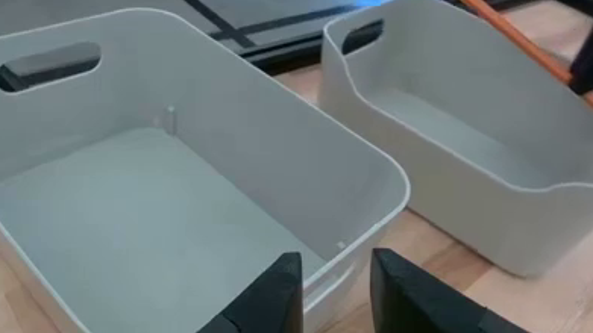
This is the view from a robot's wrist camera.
<question>Tell me which of point 255,314 and point 144,17 is more distant from the lens. Answer in a sentence.</question>
<answer>Point 144,17 is farther.</answer>
<question>Please tell me the depth of point 451,164 as seen from the camera. Tell me briefly.</question>
<answer>268 mm, roughly.</answer>
<question>Okay, point 266,311 versus point 348,124: which one's closer to the camera? Tell me briefly.</question>
<answer>Going with point 266,311.</answer>
<question>Work out which of point 93,121 and point 461,314 is closer to the camera. Answer in a sentence.</question>
<answer>It looks like point 461,314 is nearer.</answer>
<question>How much is the distance from point 451,164 to point 144,17? Tell me briefly.</question>
<answer>Straight line: 191 mm.</answer>
